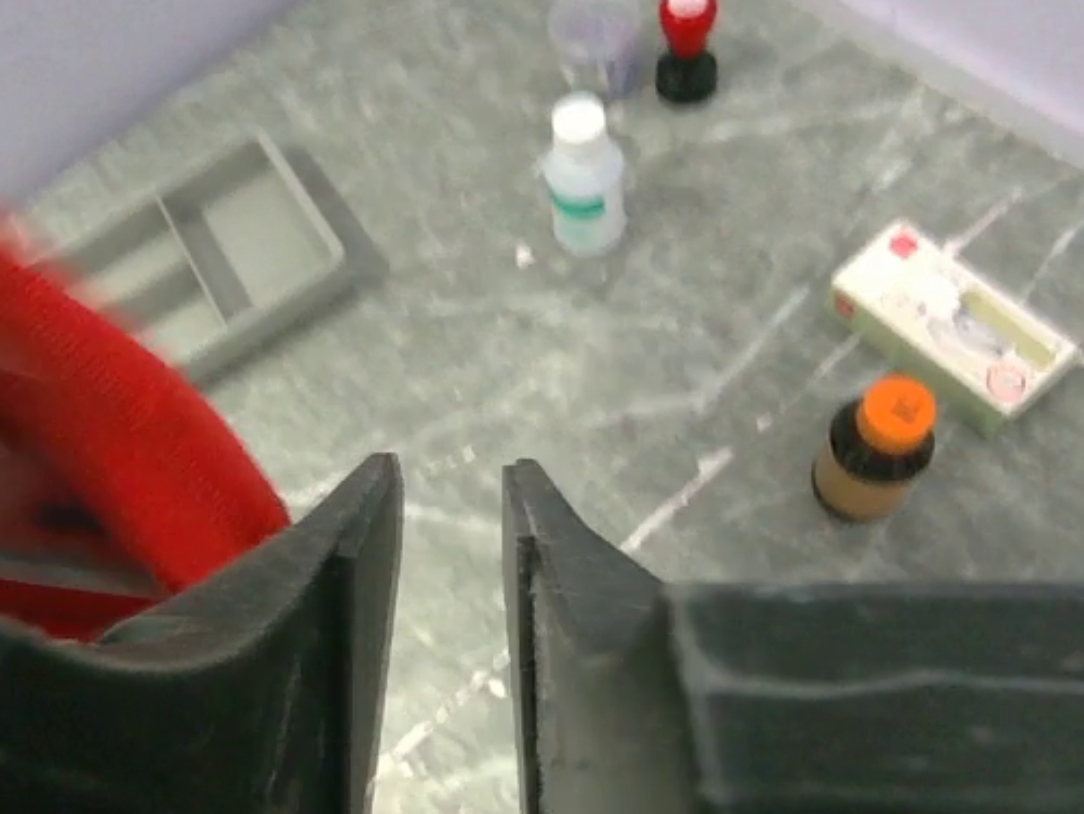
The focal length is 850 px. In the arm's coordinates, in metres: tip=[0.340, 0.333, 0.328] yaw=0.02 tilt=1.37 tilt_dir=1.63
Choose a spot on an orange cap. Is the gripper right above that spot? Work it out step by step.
Orange cap: at (896, 414)
Spot straight below the gripper: (604, 690)
Offset right in the picture: about 0.137 m
Offset up in the picture: about 0.094 m
Picture right, in the arm's axes = (cos(yaw), sin(yaw)) = (cos(0.02), sin(0.02)) = (1.000, 0.020)
Picture up, in the arm's axes = (-sin(yaw), cos(yaw)) = (-0.020, 1.000)
Move = offset right * picture right + offset up * picture up = 0.137 * (1.000, 0.020) + 0.094 * (-0.020, 1.000) = (0.135, 0.097) m
Goal = tip + move = (0.340, 0.333) + (0.135, 0.097) = (0.475, 0.430) m
Length of the move = sqrt(0.135^2 + 0.097^2) = 0.166 m
Lined up (within 0.02 m)? 0.166 >= 0.02, so no
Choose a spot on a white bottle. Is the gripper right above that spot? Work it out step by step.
White bottle: at (585, 165)
Spot straight below the gripper: (604, 690)
Offset right in the picture: about 0.013 m (as if seen from straight overhead; perspective puts the point's pixel left of the landing spot)
Offset up in the picture: about 0.263 m
Picture right, in the arm's axes = (cos(yaw), sin(yaw)) = (cos(0.02), sin(0.02)) = (1.000, 0.020)
Picture up, in the arm's axes = (-sin(yaw), cos(yaw)) = (-0.020, 1.000)
Move = offset right * picture right + offset up * picture up = 0.013 * (1.000, 0.020) + 0.263 * (-0.020, 1.000) = (0.008, 0.263) m
Goal = tip + move = (0.340, 0.333) + (0.008, 0.263) = (0.348, 0.596) m
Length of the move = sqrt(0.008^2 + 0.263^2) = 0.263 m
Lined up (within 0.02 m)? 0.263 >= 0.02, so no
